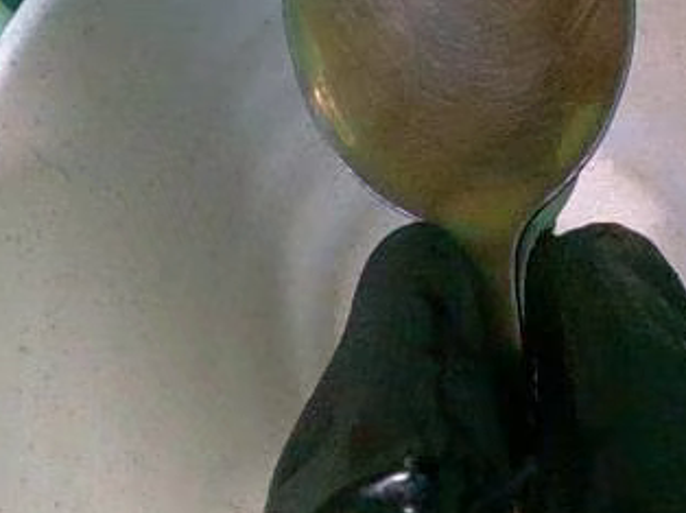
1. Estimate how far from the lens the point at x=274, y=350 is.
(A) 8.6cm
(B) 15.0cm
B
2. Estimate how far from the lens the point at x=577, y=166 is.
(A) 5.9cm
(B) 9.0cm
B
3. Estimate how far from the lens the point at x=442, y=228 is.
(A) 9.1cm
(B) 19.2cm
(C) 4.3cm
A
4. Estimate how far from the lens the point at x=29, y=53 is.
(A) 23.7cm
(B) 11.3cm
B
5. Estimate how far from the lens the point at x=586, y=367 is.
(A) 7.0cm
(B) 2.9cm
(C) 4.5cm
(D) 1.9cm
A
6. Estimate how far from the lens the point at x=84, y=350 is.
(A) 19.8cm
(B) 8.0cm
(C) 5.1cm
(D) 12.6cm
D
